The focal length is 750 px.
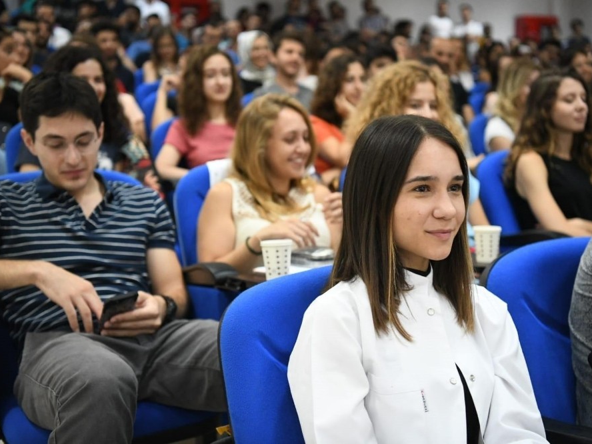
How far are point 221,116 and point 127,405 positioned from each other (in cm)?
251

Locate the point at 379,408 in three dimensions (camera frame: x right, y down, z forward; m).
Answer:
(0.14, 0.30, 1.23)

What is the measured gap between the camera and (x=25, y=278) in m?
1.80

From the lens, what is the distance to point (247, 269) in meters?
2.39

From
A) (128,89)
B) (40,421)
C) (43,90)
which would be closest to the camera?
(40,421)

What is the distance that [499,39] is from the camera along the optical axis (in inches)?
577

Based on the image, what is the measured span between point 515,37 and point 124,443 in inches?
557

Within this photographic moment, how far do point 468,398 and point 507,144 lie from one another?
3115mm

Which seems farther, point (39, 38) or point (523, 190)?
point (39, 38)

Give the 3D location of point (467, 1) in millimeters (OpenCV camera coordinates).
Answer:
(3342, -4289, 14599)

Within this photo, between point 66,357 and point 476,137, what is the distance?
3.66m

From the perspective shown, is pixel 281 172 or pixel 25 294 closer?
pixel 25 294

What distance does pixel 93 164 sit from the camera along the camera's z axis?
2.07 m

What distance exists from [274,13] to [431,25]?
8.91 ft

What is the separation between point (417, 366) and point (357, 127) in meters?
1.88

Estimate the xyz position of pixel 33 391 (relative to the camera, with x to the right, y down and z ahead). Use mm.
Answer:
(-579, 373, 1673)

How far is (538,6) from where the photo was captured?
15.2 m

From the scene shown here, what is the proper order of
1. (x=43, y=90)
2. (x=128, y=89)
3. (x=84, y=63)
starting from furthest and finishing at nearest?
(x=128, y=89) > (x=84, y=63) > (x=43, y=90)

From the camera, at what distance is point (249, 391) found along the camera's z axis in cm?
127

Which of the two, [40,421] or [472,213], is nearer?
[40,421]

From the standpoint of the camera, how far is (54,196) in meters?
2.04

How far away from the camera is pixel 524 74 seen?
4500mm

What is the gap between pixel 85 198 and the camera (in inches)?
81.9
